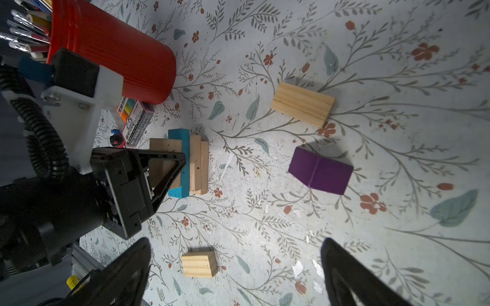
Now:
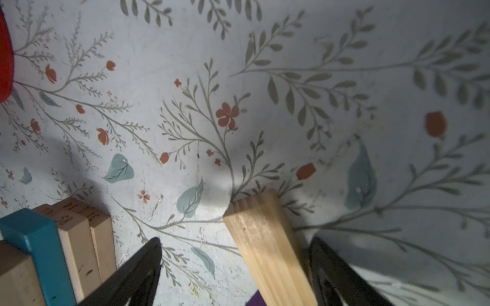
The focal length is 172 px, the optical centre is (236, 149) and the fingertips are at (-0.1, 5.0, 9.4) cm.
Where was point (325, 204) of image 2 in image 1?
[318, 78]
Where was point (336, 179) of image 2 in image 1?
[319, 64]
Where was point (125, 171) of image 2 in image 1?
[220, 109]
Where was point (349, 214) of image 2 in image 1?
[330, 77]
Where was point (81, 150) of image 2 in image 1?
[198, 108]
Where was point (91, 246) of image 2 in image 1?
[200, 152]
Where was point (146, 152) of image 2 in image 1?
[231, 93]
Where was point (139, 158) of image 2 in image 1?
[228, 98]
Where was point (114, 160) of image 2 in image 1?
[215, 105]
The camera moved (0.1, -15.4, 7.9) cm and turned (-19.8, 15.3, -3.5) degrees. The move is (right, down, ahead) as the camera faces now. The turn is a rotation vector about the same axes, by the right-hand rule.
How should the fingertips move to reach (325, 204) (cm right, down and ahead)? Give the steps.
Match in image 1: (318, 78)
Lens distortion: small
Corrected for the turn = (318, 78) rotated by (19.8, -15.3, 3.5) degrees = (285, 11)
Shift in y = 11 - 204 = -193 px
Pixels from centre = 11 - 149 = -138 px
Depth = (focal length × move down - pixels from centre × move ahead) / shift = (172 × (-15.4) - (-138) × 7.9) / (-193) = (-2648.8 - (-1090.2)) / (-193) = -1558.6 / (-193) = 8.1 cm
Right of the camera ≈ 4.2 cm
Down from the camera ≈ 2.4 cm
From the fingertips = (right, down, depth) - fingertips = (4.2, 2.4, 8.1) - (-0.1, 5.0, 9.4) = (4.3, -2.6, -1.3) cm
Between the fingers? no
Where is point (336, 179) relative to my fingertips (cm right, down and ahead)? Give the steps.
Match in image 1: (319, 64)
Lens distortion: small, but non-square pixels can throw off triangulation
Estimated depth ≈ 8.2 cm
Right of the camera = (x - centre x) × depth / focal length = (336 - 236) × 8.2 / 172 = 4.8 cm
Down from the camera = (y - centre y) × depth / focal length = (179 - 149) × 8.2 / 172 = 1.4 cm
From the fingertips = (right, down, depth) - fingertips = (4.8, 1.4, 8.2) - (-0.1, 5.0, 9.4) = (4.9, -3.6, -1.2) cm
Between the fingers? no
